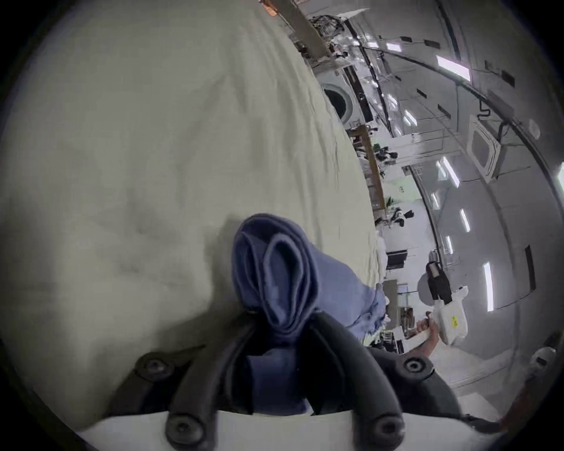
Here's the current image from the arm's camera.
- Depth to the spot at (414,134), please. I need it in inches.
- 189.2 inches
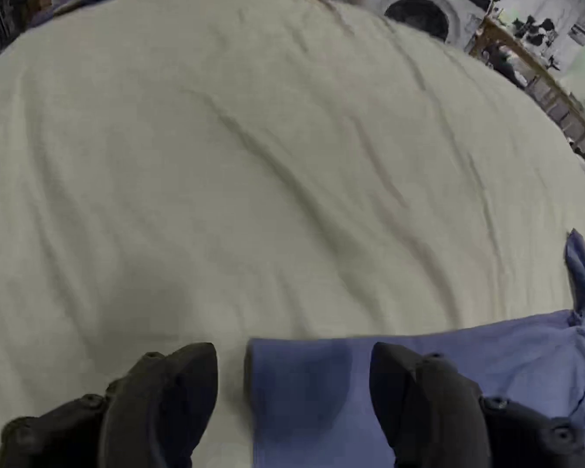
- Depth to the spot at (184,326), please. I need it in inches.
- 4.6 inches
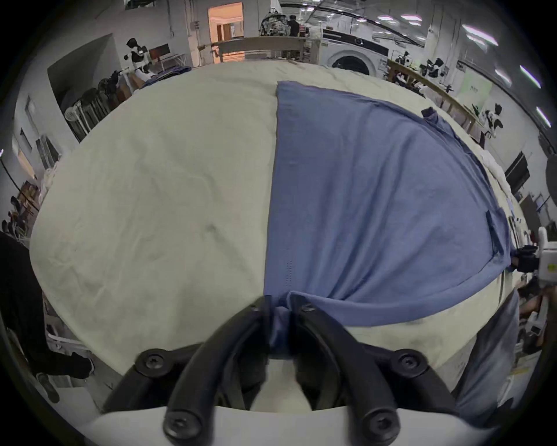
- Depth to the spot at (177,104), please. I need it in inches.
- 10.2 inches
